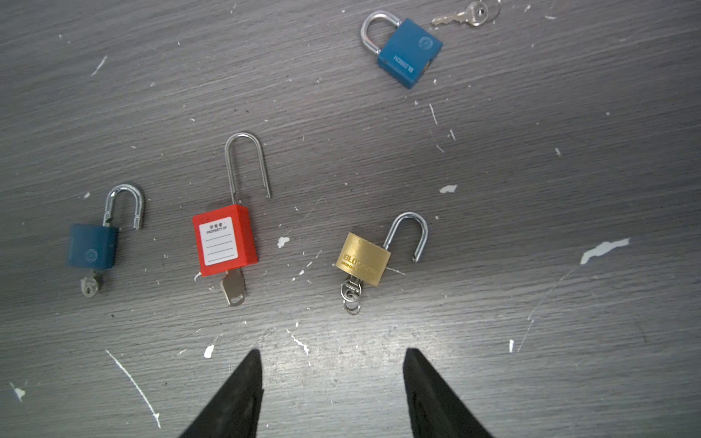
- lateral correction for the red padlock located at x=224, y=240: Left.
